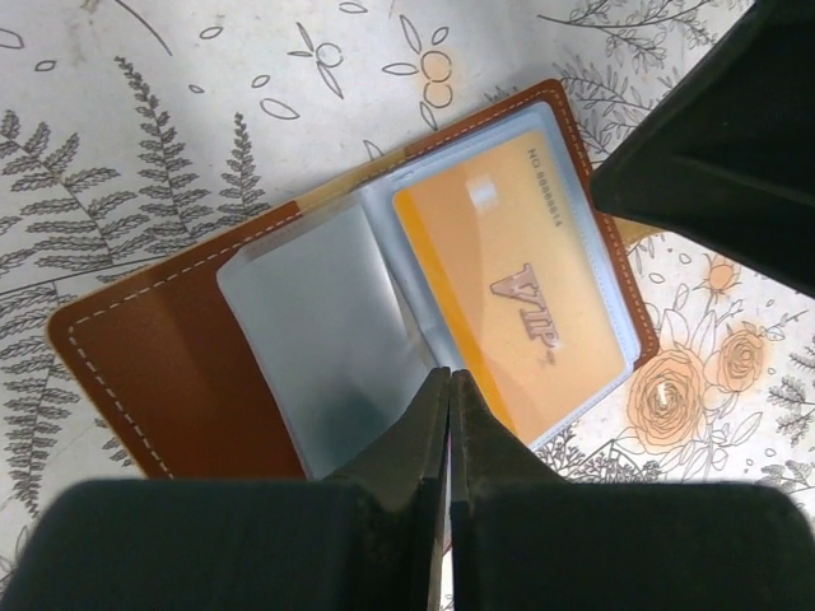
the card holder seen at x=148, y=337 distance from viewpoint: 14 centimeters
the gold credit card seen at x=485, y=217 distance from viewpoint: 16 centimeters
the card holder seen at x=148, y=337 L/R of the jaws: left
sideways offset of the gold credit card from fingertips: right by 1 centimeter
